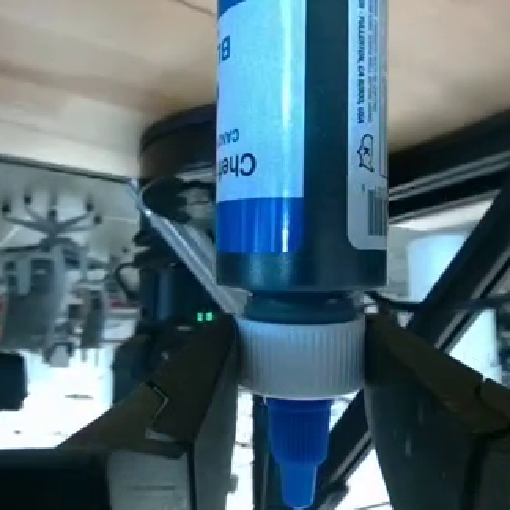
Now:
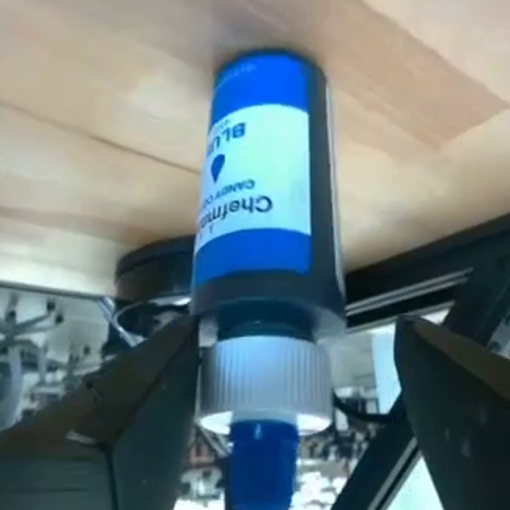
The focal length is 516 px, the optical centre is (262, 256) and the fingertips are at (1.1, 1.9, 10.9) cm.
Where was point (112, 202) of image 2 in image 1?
[131, 59]
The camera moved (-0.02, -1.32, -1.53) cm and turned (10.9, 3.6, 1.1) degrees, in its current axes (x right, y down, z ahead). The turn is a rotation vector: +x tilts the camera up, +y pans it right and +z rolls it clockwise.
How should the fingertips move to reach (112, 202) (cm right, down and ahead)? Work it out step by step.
In image 1: (131, 59)
Lens distortion: small
With the camera's turn undone = (131, 59) rotated by (-10.9, -3.6, -1.1) degrees = (101, 165)
Shift in y = 165 - 202 = -37 px
Pixels from centre = 165 - 256 = -91 px
Depth = (focal length × move down - pixels from centre × move ahead) / shift = (516 × (-1.32) - (-91) × (-1.53)) / (-37) = (-681.12 - 139.23) / (-37) = -820.35 / (-37) = 22.2 cm
Right of the camera = (x - centre x) × depth / focal length = (112 - 262) × 22.2 / 516 = -6.5 cm
Down from the camera = (y - centre y) × depth / focal length = (202 - 256) × 22.2 / 516 = -2.3 cm
From the fingertips = (right, down, depth) - fingertips = (-6.5, -2.3, 22.2) - (1.1, 1.9, 10.9) = (-7.6, -4.2, 11.3) cm
Between the fingers? no
